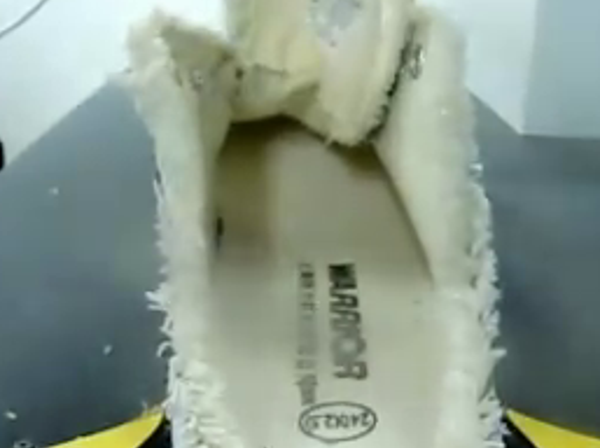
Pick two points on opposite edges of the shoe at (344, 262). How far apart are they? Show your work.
Actual size ≈ 7.0 cm
Endpoints: (162, 285), (491, 244)
Apparent size = sqrt((491 - 162)^2 + (285 - 244)^2) = 332 px
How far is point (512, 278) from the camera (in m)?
0.192
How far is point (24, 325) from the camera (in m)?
0.163
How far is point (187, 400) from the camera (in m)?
0.083
